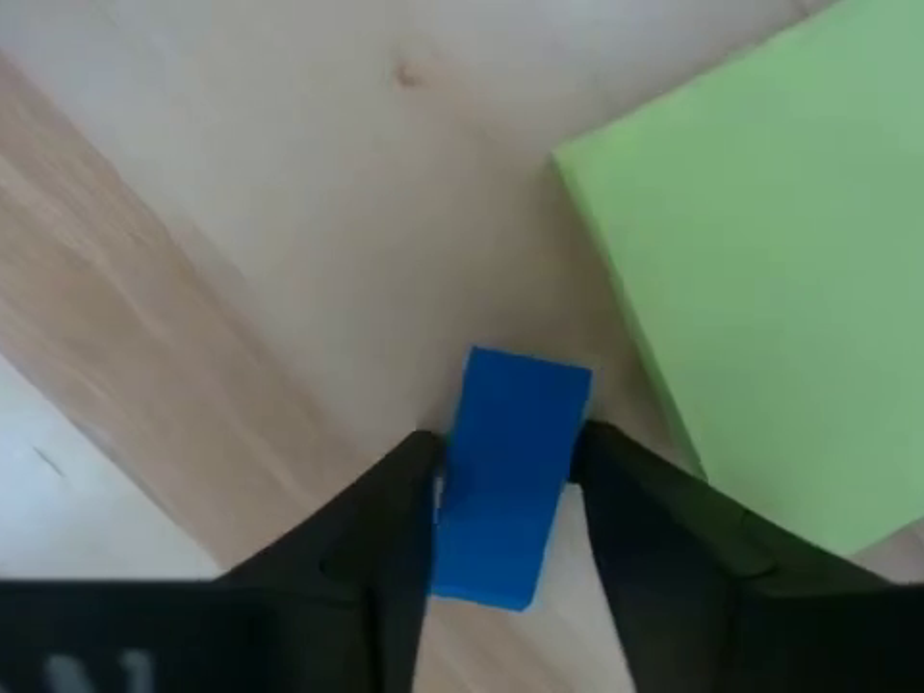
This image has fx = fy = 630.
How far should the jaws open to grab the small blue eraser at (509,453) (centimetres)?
1.8 cm
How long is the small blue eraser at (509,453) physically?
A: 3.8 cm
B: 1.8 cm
A
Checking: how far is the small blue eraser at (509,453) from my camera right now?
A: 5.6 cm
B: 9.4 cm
B
